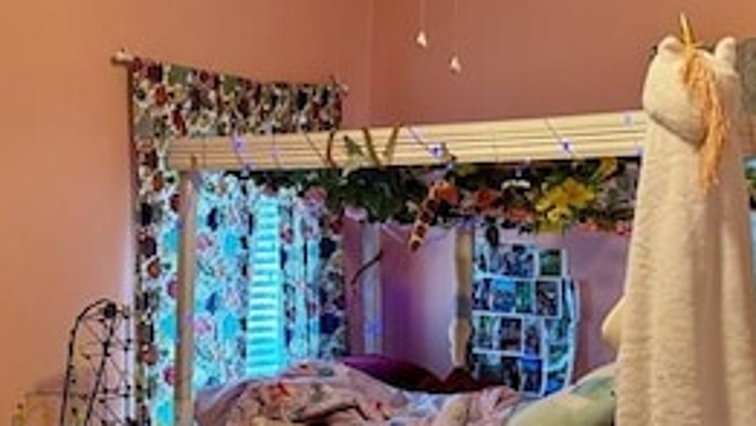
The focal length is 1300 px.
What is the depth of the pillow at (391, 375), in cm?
482.0
